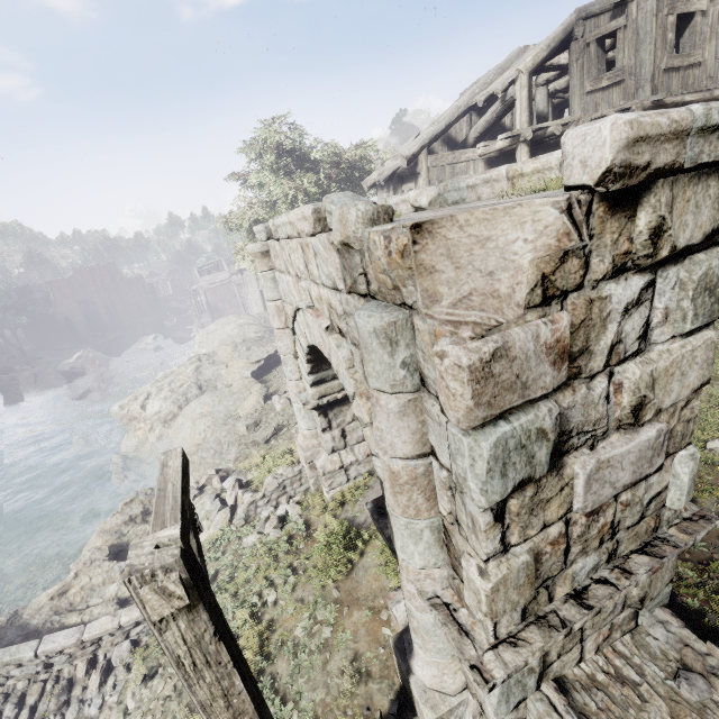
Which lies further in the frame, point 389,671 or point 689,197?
point 389,671

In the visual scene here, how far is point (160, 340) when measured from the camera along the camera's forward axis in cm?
5366

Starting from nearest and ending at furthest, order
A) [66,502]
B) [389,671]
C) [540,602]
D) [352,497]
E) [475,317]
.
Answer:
[475,317] → [540,602] → [389,671] → [352,497] → [66,502]

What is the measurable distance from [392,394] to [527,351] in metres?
1.07

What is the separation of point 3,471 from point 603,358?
3045cm

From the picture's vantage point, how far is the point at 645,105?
10.1 meters

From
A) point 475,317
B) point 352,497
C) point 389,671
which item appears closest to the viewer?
point 475,317

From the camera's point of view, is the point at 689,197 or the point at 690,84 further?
the point at 690,84

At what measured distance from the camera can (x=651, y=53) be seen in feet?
32.3

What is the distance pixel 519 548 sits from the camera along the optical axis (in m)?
2.82

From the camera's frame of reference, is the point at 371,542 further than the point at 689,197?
Yes

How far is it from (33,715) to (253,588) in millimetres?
4157

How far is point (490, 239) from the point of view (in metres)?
2.29

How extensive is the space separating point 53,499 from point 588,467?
74.7 ft

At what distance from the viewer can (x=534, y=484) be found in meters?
2.67

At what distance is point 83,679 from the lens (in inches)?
275

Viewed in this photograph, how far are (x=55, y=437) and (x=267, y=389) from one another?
65.4 feet

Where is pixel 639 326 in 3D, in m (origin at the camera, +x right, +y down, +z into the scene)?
(2.05, -0.24, 2.63)

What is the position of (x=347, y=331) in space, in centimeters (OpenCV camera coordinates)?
(-14, -32, 412)

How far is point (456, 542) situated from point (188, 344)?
51686mm

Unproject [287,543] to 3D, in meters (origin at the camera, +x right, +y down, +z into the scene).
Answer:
(-1.62, 4.12, 8.05)

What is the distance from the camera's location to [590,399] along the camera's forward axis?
2.65m

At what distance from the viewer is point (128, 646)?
24.2ft
